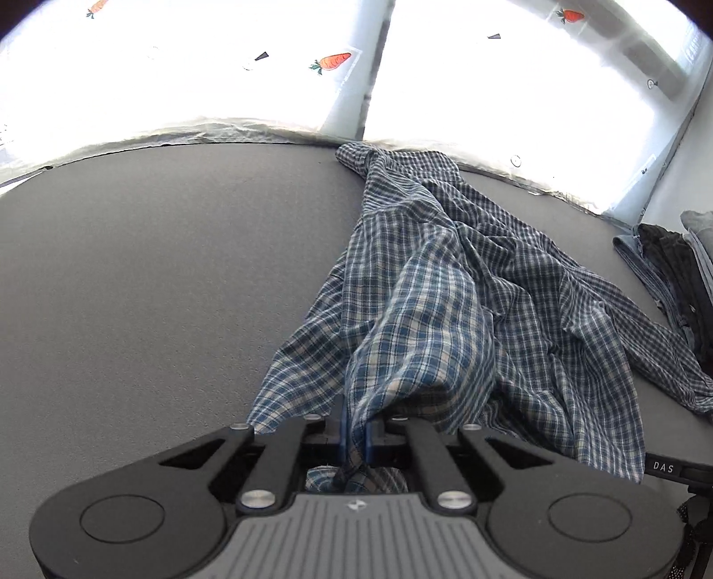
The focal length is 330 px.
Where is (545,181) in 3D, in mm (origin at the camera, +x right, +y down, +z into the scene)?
(450, -336, 648)

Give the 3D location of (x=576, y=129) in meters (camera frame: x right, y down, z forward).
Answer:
(0.503, -0.440, 0.541)

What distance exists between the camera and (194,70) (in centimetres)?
41.2

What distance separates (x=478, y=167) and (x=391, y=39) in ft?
1.06

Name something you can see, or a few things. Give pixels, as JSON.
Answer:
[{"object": "plaid shirt", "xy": [446, 285]}]

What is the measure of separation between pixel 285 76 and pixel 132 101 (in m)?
0.30

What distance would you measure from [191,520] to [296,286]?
24.6cm

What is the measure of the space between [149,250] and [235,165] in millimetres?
231

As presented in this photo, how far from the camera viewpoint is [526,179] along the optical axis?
641 mm

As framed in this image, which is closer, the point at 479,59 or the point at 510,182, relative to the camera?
the point at 479,59

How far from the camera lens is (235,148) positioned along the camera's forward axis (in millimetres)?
495

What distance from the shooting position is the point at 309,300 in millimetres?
276

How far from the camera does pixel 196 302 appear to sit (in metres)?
0.25

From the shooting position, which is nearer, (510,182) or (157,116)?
(157,116)

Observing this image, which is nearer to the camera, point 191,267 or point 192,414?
point 192,414

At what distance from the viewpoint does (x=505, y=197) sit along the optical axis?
1.795ft

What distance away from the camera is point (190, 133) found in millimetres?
495

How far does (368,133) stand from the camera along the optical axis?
0.55 m
